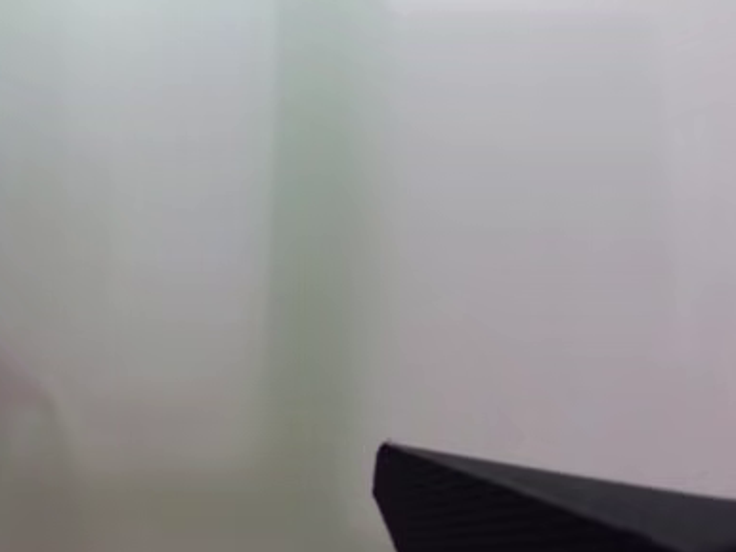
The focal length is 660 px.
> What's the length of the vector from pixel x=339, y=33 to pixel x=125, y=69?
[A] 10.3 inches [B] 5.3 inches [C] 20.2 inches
[A] 10.3 inches
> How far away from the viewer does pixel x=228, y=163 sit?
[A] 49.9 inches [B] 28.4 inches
[B] 28.4 inches
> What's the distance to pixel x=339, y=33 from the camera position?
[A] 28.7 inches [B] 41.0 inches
[A] 28.7 inches
